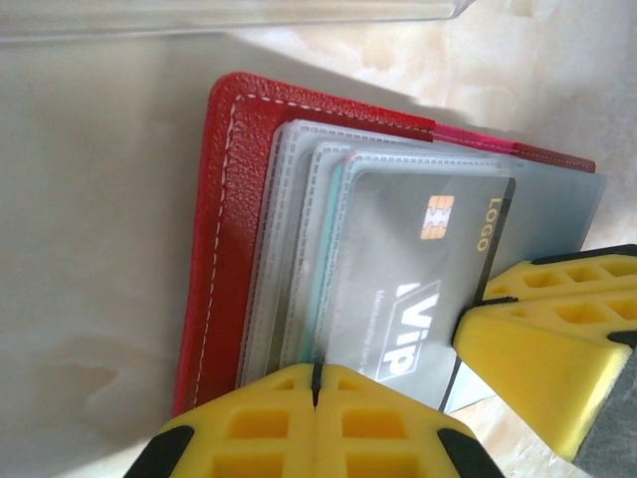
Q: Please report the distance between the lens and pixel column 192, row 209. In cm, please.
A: The camera is 7.7 centimetres from pixel column 192, row 209.
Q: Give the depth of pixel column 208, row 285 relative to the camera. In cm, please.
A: Close to 7.5 centimetres.
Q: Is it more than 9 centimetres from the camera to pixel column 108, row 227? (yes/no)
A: No.
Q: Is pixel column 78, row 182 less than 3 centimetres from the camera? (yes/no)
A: No.
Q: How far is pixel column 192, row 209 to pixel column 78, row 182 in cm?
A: It's about 2.0 centimetres.
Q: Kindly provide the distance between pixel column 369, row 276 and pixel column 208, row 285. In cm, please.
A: 3.6 centimetres or so.
